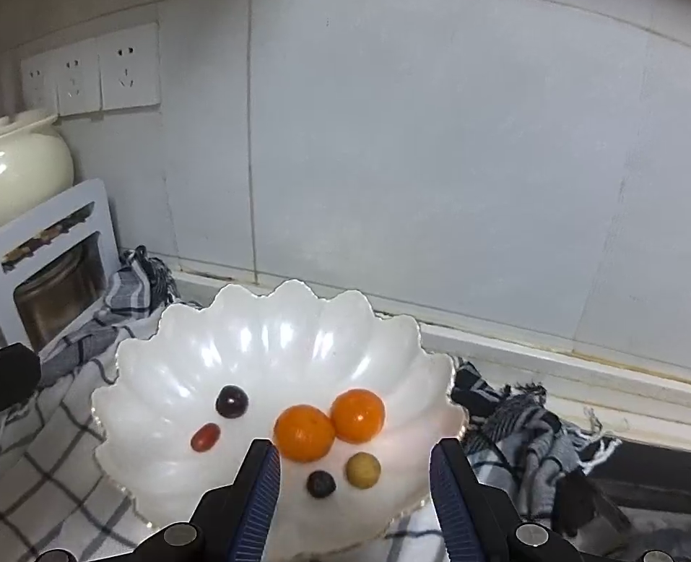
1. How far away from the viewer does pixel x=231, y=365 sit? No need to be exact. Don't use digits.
forty-one centimetres
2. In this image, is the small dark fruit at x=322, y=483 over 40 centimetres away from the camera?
no
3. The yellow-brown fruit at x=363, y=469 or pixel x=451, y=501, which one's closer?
pixel x=451, y=501
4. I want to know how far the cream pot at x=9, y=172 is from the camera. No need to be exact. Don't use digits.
thirty-five centimetres
